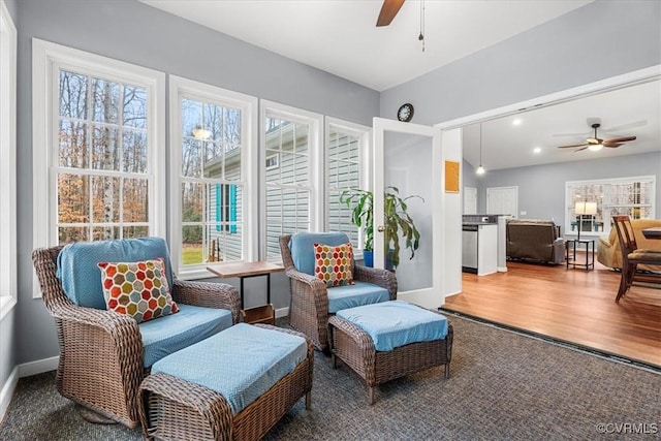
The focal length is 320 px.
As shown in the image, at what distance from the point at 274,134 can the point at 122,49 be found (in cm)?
149

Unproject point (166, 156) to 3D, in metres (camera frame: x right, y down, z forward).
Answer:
(-1.41, -0.55, 2.73)

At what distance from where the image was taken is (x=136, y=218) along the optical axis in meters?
2.67

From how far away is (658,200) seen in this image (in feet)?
25.9

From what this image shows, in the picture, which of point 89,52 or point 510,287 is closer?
point 89,52

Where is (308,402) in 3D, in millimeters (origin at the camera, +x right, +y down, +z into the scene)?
(-126, 1032, 1802)

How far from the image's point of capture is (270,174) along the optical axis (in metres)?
3.46

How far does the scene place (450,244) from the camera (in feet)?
13.8

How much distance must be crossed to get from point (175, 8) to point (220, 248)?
2117 mm

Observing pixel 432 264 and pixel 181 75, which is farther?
pixel 432 264

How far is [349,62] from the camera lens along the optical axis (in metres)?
3.57

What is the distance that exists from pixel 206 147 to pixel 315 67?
1.60 metres

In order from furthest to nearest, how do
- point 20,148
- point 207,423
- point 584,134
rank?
point 584,134, point 20,148, point 207,423

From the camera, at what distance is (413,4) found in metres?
2.58

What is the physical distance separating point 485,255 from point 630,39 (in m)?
4.04

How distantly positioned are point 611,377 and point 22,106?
4.37 m

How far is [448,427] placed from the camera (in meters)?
1.65

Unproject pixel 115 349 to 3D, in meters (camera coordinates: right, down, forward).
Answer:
(-1.05, 0.63, 1.55)

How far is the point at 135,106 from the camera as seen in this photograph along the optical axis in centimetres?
267

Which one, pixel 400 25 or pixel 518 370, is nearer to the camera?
pixel 518 370

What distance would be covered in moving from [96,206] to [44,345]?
3.43 feet

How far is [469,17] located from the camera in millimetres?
2768

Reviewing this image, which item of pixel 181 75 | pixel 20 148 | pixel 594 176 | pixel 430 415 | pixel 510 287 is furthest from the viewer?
pixel 594 176
